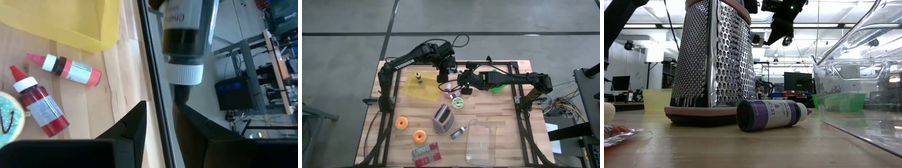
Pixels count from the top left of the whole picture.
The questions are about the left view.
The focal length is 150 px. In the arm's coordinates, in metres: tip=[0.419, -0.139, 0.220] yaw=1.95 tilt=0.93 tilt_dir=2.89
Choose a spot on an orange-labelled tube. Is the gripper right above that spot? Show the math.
Orange-labelled tube: at (70, 70)
Spot straight below the gripper: (76, 126)
Gap right in the image ≈ -0.034 m
Gap up in the image ≈ 0.090 m
Image right, in the arm's axes = (cos(yaw), sin(yaw)) = (cos(1.95), sin(1.95)) = (-0.370, 0.929)
Image up, in the arm's axes = (-sin(yaw), cos(yaw)) = (-0.929, -0.370)
Move = gap right × image right + gap up × image up = -0.034 × (-0.370, 0.929) + 0.090 × (-0.929, -0.370) = (-0.071, -0.065) m
Goal = tip + move = (0.419, -0.139) + (-0.071, -0.065) = (0.348, -0.204) m
Length of the move = √((-0.071)² + (-0.065)²) = 0.096 m
Lined up (within 0.02 m)? 0.096 ≥ 0.02, so no
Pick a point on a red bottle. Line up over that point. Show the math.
Red bottle: at (39, 103)
Spot straight below the gripper: (76, 126)
Gap right in the image ≈ -0.066 m
Gap up in the image ≈ 0.026 m
Image right, in the arm's axes = (cos(yaw), sin(yaw)) = (cos(1.95), sin(1.95)) = (-0.370, 0.929)
Image up, in the arm's axes = (-sin(yaw), cos(yaw)) = (-0.929, -0.370)
Move = gap right × image right + gap up × image up = -0.066 × (-0.370, 0.929) + 0.026 × (-0.929, -0.370) = (0.000, -0.071) m
Goal = tip + move = (0.419, -0.139) + (0.000, -0.071) = (0.419, -0.210) m
Length of the move = √(0.000² + (-0.071)²) = 0.071 m
Lined up to begin with (within 0.02 m)? 0.071 ≥ 0.02, so no
